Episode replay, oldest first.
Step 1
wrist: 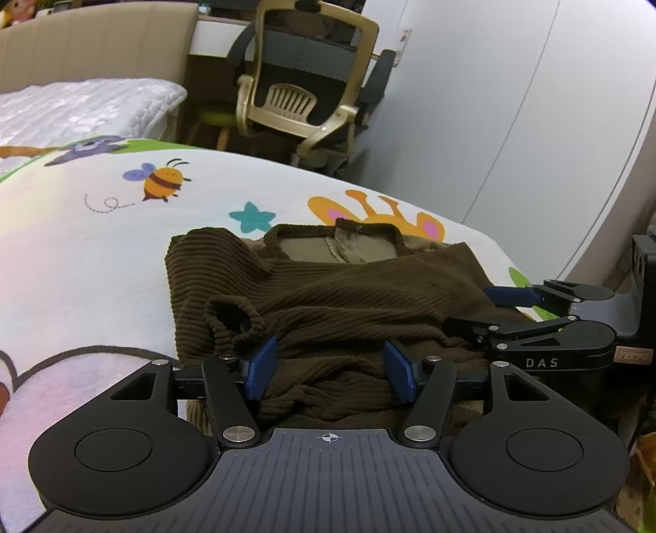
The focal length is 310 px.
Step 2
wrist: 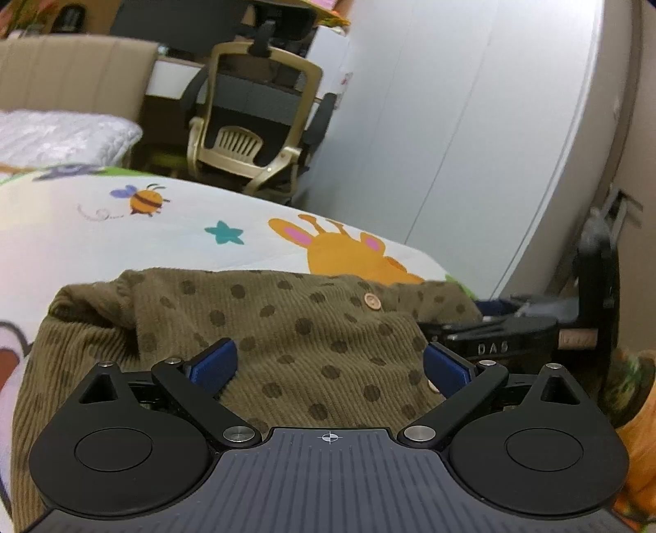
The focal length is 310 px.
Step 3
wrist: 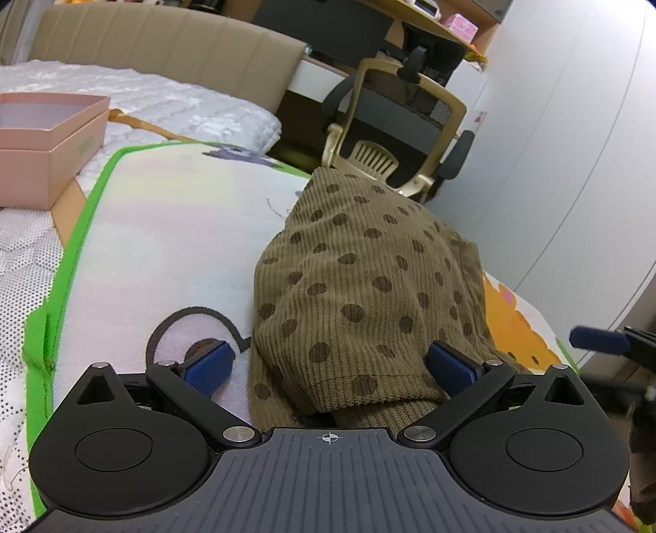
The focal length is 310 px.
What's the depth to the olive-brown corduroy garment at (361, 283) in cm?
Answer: 15.0 centimeters.
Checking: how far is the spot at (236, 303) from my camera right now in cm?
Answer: 19.1 centimeters.
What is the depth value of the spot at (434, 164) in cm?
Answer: 106.6 centimeters.
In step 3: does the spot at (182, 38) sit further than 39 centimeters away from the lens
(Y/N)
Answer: Y.
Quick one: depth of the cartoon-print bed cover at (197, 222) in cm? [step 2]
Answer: 31.7 centimeters.
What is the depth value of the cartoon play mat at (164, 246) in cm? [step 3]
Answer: 19.5 centimeters.
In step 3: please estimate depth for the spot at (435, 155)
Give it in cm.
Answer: 105.1 centimeters.
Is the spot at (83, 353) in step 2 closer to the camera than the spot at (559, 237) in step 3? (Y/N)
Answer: Y.
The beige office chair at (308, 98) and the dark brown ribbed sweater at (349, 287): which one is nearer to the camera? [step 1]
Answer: The dark brown ribbed sweater.
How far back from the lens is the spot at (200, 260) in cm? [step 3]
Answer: 20.5 centimeters.
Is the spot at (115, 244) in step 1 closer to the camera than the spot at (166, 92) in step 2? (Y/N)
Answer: Y.
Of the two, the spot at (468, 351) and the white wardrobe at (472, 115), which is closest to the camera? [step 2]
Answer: The spot at (468, 351).
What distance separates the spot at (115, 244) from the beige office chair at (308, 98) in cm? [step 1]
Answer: 97.9 centimeters.
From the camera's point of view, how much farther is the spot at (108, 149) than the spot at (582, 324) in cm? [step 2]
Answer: 37.0 centimeters.
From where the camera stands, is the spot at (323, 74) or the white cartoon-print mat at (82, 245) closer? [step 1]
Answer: The white cartoon-print mat at (82, 245).
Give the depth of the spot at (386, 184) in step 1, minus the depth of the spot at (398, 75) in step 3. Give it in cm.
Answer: 39.5 centimeters.
